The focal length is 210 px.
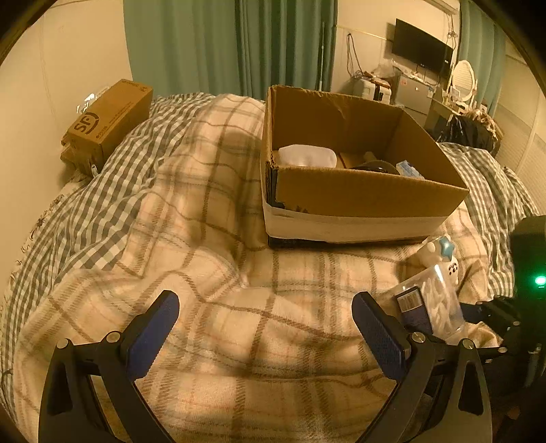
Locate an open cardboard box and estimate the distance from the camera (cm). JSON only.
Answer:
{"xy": [361, 194], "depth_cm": 14.7}

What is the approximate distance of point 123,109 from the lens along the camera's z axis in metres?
0.292

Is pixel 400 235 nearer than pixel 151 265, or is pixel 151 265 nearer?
pixel 151 265

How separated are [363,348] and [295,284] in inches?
3.51

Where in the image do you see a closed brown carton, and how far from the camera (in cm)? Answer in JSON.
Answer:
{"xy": [109, 116], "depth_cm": 27.3}

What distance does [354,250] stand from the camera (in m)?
0.208

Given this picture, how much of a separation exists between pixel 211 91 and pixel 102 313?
5.049 ft

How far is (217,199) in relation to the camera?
22.4 centimetres

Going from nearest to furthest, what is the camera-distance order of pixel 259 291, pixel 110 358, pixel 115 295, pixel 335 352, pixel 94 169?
pixel 110 358 < pixel 115 295 < pixel 335 352 < pixel 259 291 < pixel 94 169

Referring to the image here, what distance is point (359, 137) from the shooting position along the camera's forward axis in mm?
287

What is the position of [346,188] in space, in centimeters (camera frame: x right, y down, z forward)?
(5.9, -3.3, 14.2)

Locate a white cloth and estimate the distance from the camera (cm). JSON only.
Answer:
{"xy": [307, 156], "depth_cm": 22.5}

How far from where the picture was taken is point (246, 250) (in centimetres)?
21.6

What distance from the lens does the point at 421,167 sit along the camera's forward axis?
0.220 m

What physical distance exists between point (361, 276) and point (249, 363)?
0.132m

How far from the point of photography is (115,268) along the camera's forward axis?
15.7 centimetres

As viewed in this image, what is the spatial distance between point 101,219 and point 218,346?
181 mm

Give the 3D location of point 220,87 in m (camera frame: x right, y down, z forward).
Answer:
(-0.343, -1.135, 1.318)

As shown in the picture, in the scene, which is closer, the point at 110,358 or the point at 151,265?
the point at 110,358

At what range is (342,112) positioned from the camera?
0.839 feet
